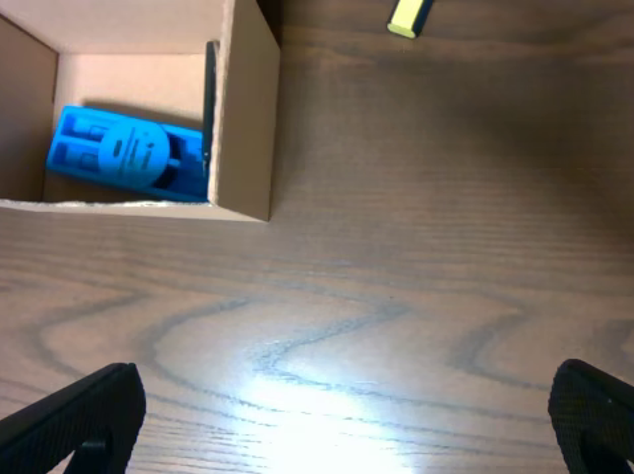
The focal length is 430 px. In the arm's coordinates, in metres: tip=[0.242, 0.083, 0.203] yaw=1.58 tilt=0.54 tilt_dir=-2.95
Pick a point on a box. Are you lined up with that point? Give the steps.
Box: pixel (24, 57)
Where the gripper would land: (376, 314)
Offset right in the picture ≈ -0.259 m
Offset up in the picture ≈ 0.187 m
Picture right, in the arm's axes = (cos(yaw), sin(yaw)) = (cos(1.58), sin(1.58)) = (-0.009, 1.000)
Picture up, in the arm's axes = (-sin(yaw), cos(yaw)) = (-1.000, -0.009)
Move = offset right × picture right + offset up × picture up = -0.259 × (-0.009, 1.000) + 0.187 × (-1.000, -0.009) = (-0.185, -0.261) m
New position = tip + move = (0.242, 0.083) + (-0.185, -0.261) = (0.057, -0.178) m
Distance to move = √((-0.185)² + (-0.261)²) = 0.320 m
Lined up (within 0.02 m)? 0.320 ≥ 0.02, so no
